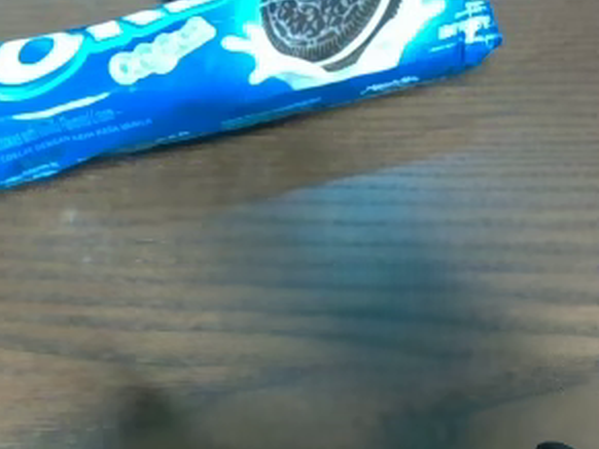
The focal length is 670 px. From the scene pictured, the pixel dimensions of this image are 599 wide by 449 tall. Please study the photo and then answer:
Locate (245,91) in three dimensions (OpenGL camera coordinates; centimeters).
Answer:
(-1.6, 3.9, -19.8)

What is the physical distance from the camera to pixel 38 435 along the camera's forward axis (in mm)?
173

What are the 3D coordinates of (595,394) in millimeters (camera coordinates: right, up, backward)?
(78, -45, -189)

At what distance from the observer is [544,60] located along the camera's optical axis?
246 millimetres

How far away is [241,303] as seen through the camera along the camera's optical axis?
0.641ft

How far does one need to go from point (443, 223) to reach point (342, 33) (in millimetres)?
65

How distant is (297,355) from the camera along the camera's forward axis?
0.189 m

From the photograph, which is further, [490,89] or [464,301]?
[490,89]

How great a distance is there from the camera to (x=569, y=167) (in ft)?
0.737

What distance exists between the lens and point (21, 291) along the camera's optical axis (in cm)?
19.3

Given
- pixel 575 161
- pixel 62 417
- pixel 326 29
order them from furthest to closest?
pixel 575 161, pixel 326 29, pixel 62 417

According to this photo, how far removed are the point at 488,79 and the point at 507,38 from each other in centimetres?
2.1

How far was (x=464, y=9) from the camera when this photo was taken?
20.6 centimetres

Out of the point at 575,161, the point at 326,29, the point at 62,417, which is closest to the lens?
the point at 62,417

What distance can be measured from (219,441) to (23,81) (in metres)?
0.115

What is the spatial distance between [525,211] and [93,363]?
0.452 ft

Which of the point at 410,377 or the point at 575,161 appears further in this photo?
the point at 575,161

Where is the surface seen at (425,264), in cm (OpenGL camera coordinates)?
(3.6, -1.2, -20.5)

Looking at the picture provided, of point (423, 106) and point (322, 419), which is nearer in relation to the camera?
point (322, 419)

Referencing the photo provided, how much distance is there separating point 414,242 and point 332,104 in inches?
2.01

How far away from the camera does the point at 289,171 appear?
219mm

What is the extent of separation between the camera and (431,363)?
0.190 metres
